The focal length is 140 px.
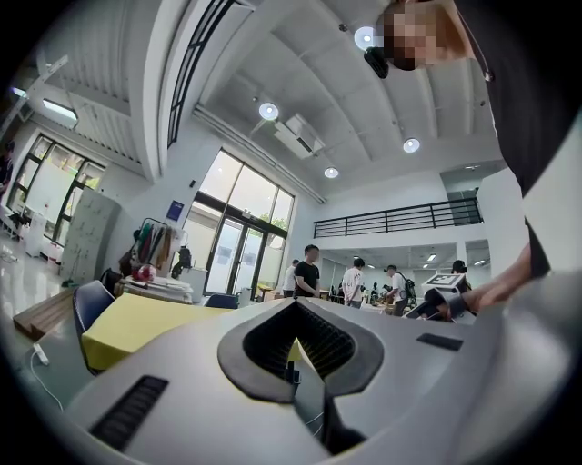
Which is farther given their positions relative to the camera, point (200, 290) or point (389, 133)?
point (389, 133)

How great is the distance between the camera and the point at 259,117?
12.638ft

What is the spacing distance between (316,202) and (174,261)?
19.576 feet

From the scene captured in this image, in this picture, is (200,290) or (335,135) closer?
(200,290)

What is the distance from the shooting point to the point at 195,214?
126.57 inches

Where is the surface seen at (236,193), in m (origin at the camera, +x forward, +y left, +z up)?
(4.125, 1.778, 1.184)

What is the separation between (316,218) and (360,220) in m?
2.024

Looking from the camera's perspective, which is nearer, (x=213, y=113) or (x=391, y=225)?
(x=213, y=113)

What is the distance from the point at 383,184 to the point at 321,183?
293.4 centimetres

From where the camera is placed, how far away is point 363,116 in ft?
11.296

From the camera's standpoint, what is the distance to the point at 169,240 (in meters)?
2.170

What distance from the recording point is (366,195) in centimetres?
481.9

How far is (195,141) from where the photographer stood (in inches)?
115.91

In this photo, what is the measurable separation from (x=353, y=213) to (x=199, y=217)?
5115 mm

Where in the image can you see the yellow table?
(137, 325)

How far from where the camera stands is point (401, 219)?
368.9 cm

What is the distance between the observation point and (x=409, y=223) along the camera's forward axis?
3.458 metres

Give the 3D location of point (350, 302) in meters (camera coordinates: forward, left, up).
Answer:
(2.236, -1.050, -1.313)
